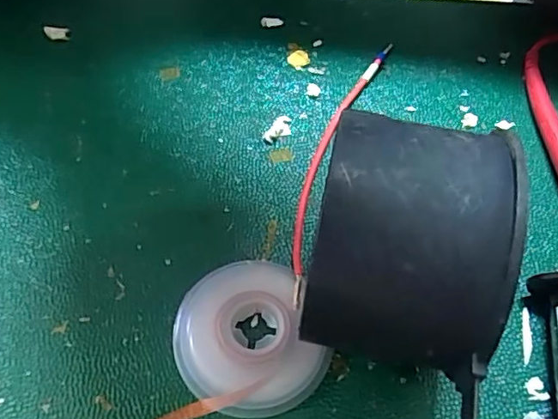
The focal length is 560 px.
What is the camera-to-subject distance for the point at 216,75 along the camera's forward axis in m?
0.252

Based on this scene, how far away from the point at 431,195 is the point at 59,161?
15.4cm

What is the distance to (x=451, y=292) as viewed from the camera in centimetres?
13.0

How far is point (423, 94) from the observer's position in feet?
0.826

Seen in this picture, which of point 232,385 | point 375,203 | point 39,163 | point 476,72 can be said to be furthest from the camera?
point 476,72

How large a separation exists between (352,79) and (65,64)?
0.417ft

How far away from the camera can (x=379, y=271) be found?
0.131 meters

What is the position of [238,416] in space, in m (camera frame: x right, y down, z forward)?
(-0.013, 0.065, 0.175)

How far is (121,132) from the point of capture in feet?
0.767

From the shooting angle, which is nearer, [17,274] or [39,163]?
[17,274]

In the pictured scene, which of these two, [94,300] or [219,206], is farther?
[219,206]

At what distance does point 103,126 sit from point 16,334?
90 millimetres

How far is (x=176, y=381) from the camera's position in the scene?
18.0 cm

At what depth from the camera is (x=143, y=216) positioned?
21.3 cm

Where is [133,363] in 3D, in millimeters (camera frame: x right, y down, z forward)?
(-47, 50, 184)

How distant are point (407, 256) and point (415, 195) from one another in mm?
15

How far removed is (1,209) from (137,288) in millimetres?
62

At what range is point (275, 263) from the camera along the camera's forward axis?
0.660 ft

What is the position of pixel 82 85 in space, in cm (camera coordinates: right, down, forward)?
(-8.5, -5.4, 24.5)

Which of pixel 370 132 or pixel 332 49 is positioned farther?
pixel 332 49

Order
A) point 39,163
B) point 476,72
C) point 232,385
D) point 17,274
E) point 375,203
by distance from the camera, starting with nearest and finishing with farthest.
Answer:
point 375,203, point 232,385, point 17,274, point 39,163, point 476,72

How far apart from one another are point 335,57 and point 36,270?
156 millimetres

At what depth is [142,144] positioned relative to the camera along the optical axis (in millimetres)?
232
